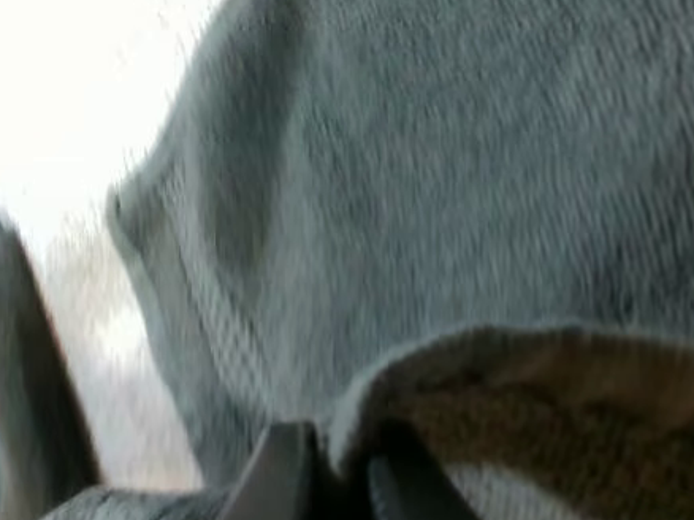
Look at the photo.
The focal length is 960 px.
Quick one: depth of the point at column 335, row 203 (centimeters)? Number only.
25.1
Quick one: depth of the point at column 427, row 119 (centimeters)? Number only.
21.9
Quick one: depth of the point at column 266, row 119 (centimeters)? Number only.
26.8
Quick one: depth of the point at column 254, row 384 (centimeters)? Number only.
30.4
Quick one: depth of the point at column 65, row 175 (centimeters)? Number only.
39.8
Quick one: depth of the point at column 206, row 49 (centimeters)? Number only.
28.7
